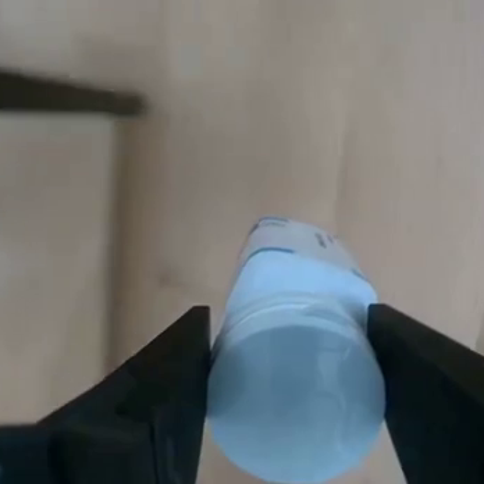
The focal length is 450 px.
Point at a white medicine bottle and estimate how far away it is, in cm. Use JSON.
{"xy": [292, 349], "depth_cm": 9.0}
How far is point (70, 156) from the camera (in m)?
0.201
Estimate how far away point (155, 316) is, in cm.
26.9
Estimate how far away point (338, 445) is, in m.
0.093
